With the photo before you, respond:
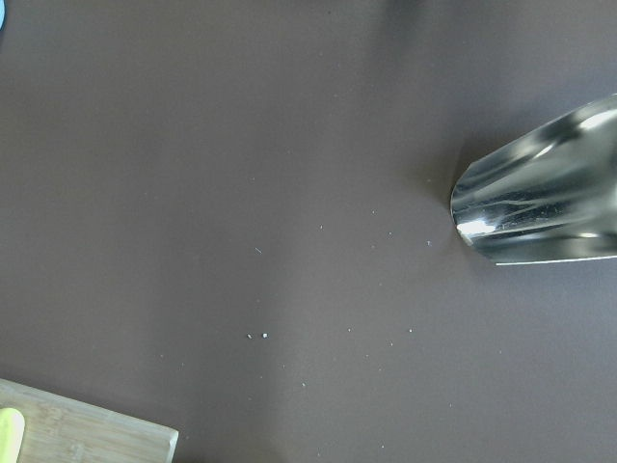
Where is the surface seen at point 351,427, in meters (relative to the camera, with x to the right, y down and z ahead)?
(0.030, 0.143, 0.322)

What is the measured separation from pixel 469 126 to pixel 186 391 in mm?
272

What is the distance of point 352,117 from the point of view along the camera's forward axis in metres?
0.30

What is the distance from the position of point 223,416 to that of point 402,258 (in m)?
0.17

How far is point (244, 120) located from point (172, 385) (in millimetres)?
196

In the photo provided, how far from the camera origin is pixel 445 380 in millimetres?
318

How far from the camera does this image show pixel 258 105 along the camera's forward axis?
0.31 metres

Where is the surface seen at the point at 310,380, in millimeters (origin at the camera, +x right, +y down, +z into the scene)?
(1, 108, 319)

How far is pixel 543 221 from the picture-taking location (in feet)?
0.97

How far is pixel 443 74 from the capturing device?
0.30 metres

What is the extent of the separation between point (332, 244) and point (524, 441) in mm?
199

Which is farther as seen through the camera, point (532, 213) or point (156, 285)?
point (156, 285)

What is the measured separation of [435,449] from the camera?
12.66 inches

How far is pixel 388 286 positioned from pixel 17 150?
27.6cm

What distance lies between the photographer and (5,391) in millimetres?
315

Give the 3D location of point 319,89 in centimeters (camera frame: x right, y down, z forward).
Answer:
(0.7, -9.6, 30.5)

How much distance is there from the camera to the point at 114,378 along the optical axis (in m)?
0.32

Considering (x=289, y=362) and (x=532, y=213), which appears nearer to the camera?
(x=532, y=213)

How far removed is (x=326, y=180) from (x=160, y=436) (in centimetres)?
21.9

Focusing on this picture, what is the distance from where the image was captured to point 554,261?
0.30m
